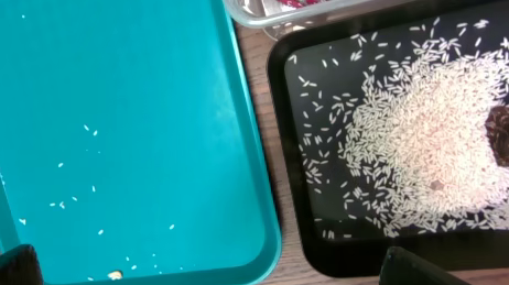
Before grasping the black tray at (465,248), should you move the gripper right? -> yes
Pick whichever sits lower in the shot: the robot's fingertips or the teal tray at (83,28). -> the robot's fingertips
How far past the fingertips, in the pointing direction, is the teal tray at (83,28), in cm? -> 27.1 centimeters
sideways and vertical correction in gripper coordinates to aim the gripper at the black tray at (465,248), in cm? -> 19.4 centimeters right, then 11.8 centimeters down
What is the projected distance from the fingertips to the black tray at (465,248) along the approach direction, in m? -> 0.138 meters
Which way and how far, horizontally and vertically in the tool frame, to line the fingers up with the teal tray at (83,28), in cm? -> 11.8 centimeters left, then 2.4 centimeters up
